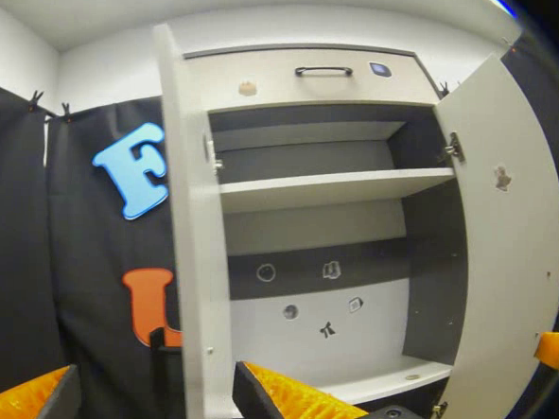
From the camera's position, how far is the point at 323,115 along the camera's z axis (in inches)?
21.56

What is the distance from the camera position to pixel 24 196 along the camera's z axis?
27.66 inches

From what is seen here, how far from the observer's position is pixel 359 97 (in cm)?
47.6

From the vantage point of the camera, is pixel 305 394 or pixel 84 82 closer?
pixel 305 394

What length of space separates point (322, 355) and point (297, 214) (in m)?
0.379

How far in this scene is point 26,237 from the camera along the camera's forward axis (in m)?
0.677

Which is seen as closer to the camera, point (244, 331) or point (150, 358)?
point (244, 331)

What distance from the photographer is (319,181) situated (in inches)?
18.10

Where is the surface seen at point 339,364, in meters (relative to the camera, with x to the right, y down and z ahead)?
(0.180, 0.405, 0.646)

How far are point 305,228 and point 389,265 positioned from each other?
9.57 inches

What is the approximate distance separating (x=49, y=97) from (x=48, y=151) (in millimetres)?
715

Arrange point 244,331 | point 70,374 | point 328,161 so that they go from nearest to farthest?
point 70,374
point 244,331
point 328,161

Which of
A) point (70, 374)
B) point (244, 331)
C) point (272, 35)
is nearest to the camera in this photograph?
point (70, 374)

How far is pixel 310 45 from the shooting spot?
494 mm

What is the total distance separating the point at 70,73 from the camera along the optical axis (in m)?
1.227

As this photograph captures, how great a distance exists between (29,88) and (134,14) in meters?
0.818

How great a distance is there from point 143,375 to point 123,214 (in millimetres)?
591

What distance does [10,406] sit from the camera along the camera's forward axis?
5.5 cm

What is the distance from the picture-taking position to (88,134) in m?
0.869

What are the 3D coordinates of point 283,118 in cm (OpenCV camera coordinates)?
(1.7, -18.6, 53.7)

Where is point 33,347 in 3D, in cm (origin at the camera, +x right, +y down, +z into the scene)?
(-69.2, 47.5, 58.4)

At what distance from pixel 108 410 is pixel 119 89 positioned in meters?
1.585

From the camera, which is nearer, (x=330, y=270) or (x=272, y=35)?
(x=330, y=270)
